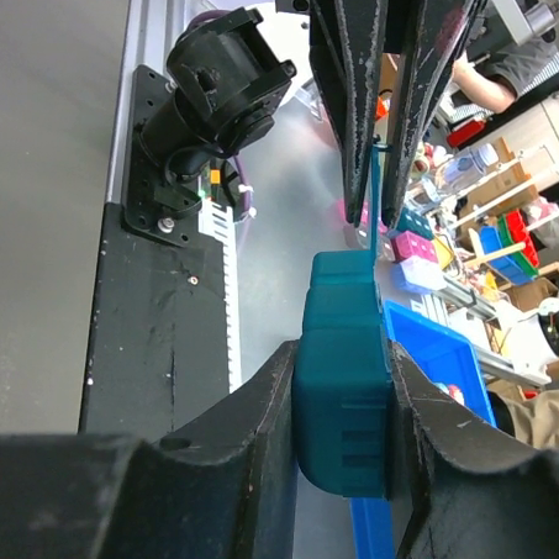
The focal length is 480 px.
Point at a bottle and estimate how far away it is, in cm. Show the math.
Location: (465, 167)
Opposite edges: (436, 188), (494, 149)
Size in pixels = √((494 - 436)² + (188 - 149)²) = 70 px
Physical size ≈ 11.1 cm
Depth = focal length × physical size / size in pixels = 480 × 11.1 / 70 = 76.1 cm
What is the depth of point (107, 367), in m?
0.332
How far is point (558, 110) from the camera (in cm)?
410.3
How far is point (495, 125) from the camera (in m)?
4.383
